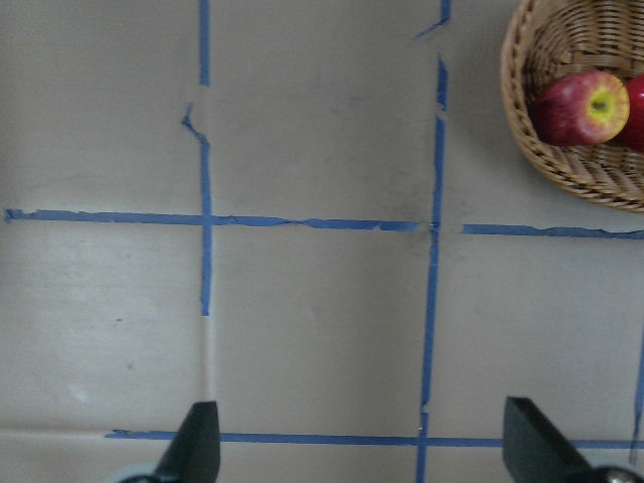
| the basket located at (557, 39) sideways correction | 214 millimeters right |
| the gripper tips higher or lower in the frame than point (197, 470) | higher |
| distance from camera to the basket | 451 millimeters |
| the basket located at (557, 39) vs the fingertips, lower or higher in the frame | higher |
